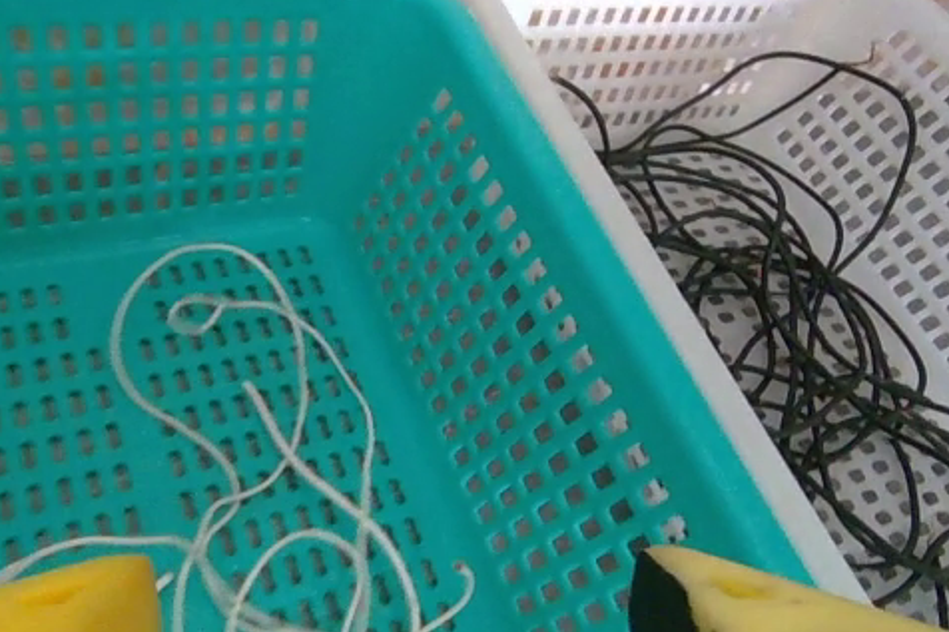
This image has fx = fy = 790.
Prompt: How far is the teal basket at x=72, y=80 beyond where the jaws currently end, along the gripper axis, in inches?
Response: 8 inches.

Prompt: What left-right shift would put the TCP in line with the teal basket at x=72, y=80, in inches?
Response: Left 4 inches.

